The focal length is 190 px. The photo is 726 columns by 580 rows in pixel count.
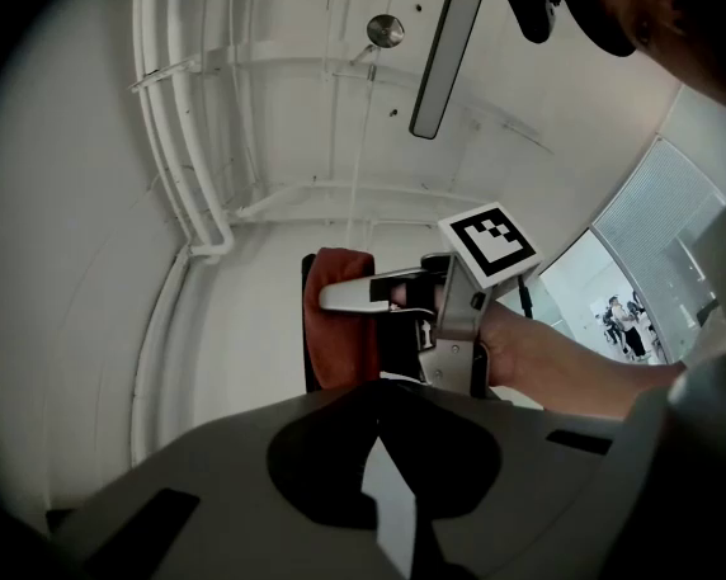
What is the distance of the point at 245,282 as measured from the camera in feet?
5.482

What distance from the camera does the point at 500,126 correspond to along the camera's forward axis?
142.4 cm

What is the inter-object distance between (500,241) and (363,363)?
154 mm

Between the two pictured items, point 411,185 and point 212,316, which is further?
point 411,185

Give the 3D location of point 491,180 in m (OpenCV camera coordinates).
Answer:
(1.685, -1.449, 2.016)

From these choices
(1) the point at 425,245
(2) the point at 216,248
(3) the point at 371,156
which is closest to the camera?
(2) the point at 216,248

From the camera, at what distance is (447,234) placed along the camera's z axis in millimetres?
131

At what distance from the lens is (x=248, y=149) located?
1402mm

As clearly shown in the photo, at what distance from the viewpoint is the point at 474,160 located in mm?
1795

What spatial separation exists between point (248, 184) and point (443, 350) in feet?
7.670

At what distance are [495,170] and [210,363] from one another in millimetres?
3603

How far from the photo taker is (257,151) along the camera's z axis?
149.4cm

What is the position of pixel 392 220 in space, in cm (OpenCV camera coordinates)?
(32.2, -76.6, 200.7)

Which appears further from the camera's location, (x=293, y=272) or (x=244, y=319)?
(x=293, y=272)

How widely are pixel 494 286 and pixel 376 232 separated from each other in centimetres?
229.8

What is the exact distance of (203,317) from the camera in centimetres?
140.2

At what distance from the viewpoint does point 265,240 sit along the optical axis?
2.003 meters

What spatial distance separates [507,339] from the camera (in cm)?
12.3

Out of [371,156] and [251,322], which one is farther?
[371,156]

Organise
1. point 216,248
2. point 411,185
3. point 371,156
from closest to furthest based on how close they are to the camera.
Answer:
point 216,248
point 371,156
point 411,185

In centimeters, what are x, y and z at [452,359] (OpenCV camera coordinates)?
(6.5, 5.2, 12.8)

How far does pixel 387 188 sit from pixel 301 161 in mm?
930

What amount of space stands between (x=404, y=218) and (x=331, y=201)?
0.831 metres
